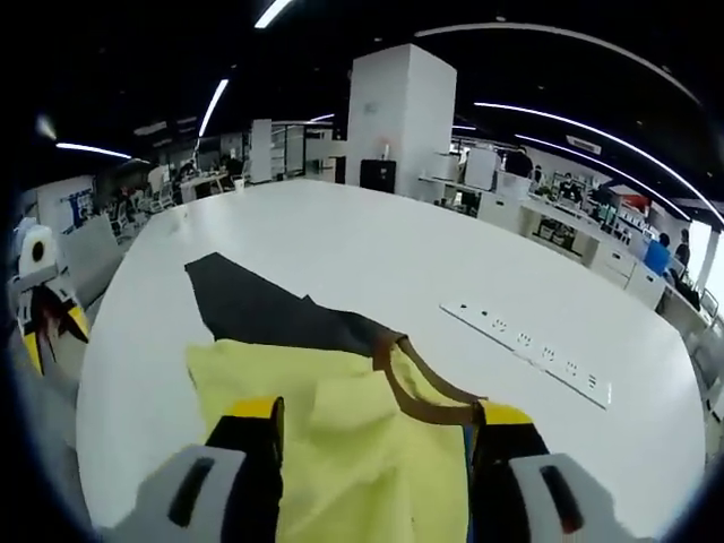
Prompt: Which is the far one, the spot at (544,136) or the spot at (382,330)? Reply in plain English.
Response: As for the spot at (544,136) and the spot at (382,330), the farther away is the spot at (544,136).

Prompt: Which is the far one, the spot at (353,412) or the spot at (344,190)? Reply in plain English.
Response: As for the spot at (353,412) and the spot at (344,190), the farther away is the spot at (344,190).

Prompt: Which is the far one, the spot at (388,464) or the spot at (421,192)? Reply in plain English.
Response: As for the spot at (388,464) and the spot at (421,192), the farther away is the spot at (421,192).

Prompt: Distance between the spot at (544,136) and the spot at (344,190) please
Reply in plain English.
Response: The spot at (544,136) and the spot at (344,190) are 602.5 centimeters apart.

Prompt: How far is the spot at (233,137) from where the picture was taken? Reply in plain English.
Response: From the lens, the spot at (233,137) is about 449.7 centimeters away.

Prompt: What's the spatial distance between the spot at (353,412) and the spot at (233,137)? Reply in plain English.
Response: distance from the spot at (353,412) to the spot at (233,137) is roughly 698.5 centimeters

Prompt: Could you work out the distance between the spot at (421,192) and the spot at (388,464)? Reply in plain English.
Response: Measured point to point, the spot at (421,192) and the spot at (388,464) are 292.0 centimeters apart.

